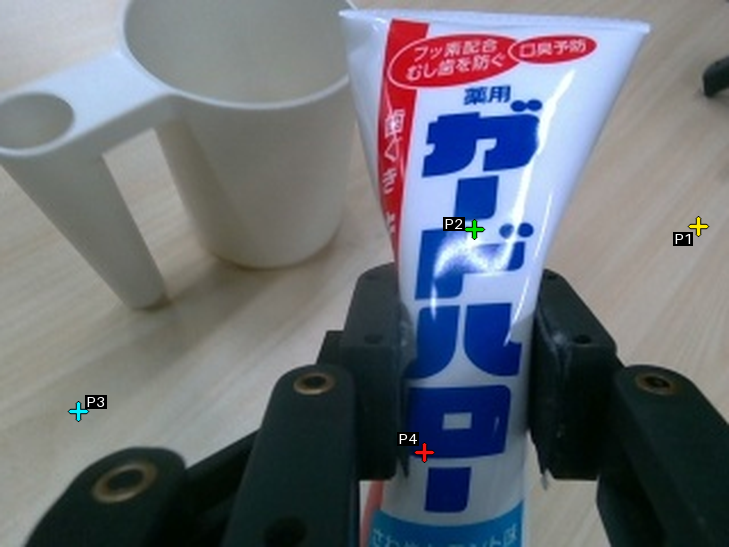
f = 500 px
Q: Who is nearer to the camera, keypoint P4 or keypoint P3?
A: Keypoint P4.
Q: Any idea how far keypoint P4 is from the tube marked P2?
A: 3.9 cm.
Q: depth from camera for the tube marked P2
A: 8.2 cm.
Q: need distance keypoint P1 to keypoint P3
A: 31.7 cm.
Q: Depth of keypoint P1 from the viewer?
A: 26.9 cm.
